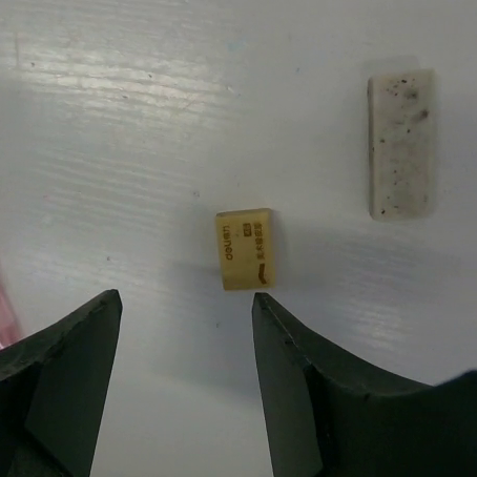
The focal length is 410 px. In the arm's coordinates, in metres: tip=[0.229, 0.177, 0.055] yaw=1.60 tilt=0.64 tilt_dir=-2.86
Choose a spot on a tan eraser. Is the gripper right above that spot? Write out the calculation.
Tan eraser: pixel (244, 249)
Where the gripper would land: (204, 269)
Offset right in the image: about 0.018 m
Offset up in the image: about 0.013 m
Image right, in the arm's axes = (cos(yaw), sin(yaw)) = (cos(1.60), sin(1.60)) = (-0.029, 1.000)
Image up, in the arm's axes = (-sin(yaw), cos(yaw)) = (-1.000, -0.029)
Move = offset right * image right + offset up * image up = 0.018 * (-0.029, 1.000) + 0.013 * (-1.000, -0.029) = (-0.014, 0.018) m
Goal = tip + move = (0.229, 0.177) + (-0.014, 0.018) = (0.215, 0.195) m
Distance to move = sqrt((-0.014)^2 + 0.018^2) = 0.023 m
Lined up (within 0.02 m)? 0.023 >= 0.02, so no
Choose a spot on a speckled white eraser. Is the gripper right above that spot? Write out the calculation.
Speckled white eraser: pixel (401, 143)
Where the gripper would land: (204, 269)
Offset right in the image: about 0.076 m
Offset up in the image: about 0.056 m
Image right, in the arm's axes = (cos(yaw), sin(yaw)) = (cos(1.60), sin(1.60)) = (-0.029, 1.000)
Image up, in the arm's axes = (-sin(yaw), cos(yaw)) = (-1.000, -0.029)
Move = offset right * image right + offset up * image up = 0.076 * (-0.029, 1.000) + 0.056 * (-1.000, -0.029) = (-0.058, 0.074) m
Goal = tip + move = (0.229, 0.177) + (-0.058, 0.074) = (0.171, 0.251) m
Distance to move = sqrt((-0.058)^2 + 0.074^2) = 0.094 m
Lined up (within 0.02 m)? 0.094 >= 0.02, so no
